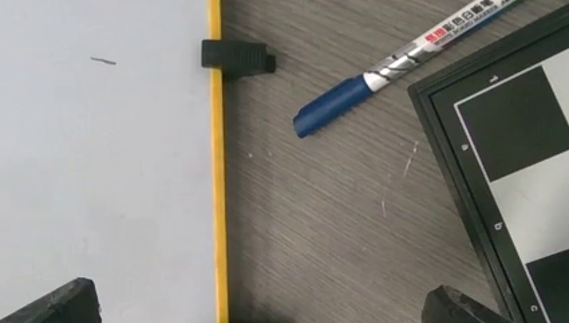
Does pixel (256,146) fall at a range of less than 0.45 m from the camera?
Yes.
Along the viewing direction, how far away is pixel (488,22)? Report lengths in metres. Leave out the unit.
0.258
